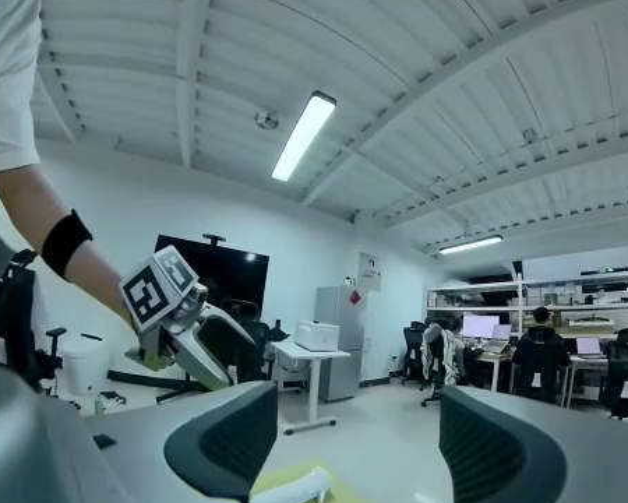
(1) Please tell me the depth of pixel (385,225) as seen from the camera. (Unit: m) No need to be exact. Leave out the unit.
Solution: 3.6
(2) depth from camera for pixel (264,334)
(Unit: m) No need to be exact. Leave out the unit.
Solution: 1.7
(3) What distance is pixel (225,116) from the camera at, in m? No need to be exact. Leave out the unit.
Solution: 2.1
(4) Give me the range from the camera to pixel (526,133). (Unit: m) No need to be exact. Leave out the unit.
Solution: 1.3
(5) What's the straight distance from pixel (461,185) over to pixel (422,109), in m? No need to be exact. Leave out the unit.
Solution: 1.4
(6) I'm checking: pixel (461,185) further than 1.5 m from the camera?
Solution: Yes
(7) Depth reading at pixel (385,435), in m? No need to be exact. Leave out the unit.
Solution: 1.4
